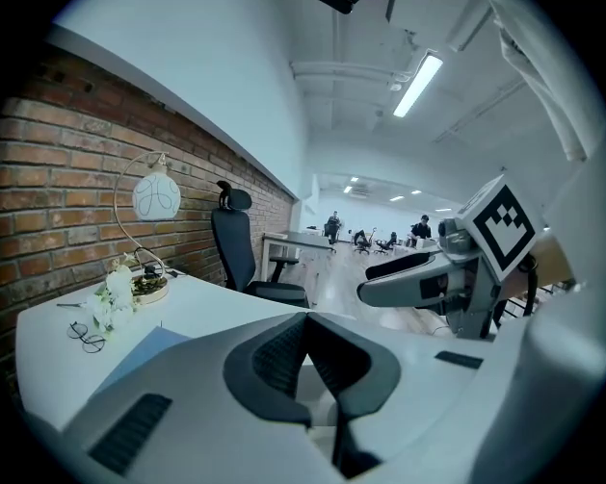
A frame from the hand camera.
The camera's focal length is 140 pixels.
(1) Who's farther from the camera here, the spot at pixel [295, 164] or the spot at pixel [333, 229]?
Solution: The spot at pixel [333, 229].
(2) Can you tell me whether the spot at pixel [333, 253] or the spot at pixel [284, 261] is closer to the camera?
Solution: The spot at pixel [284, 261].
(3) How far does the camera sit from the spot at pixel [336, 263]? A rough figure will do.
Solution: 376 cm.
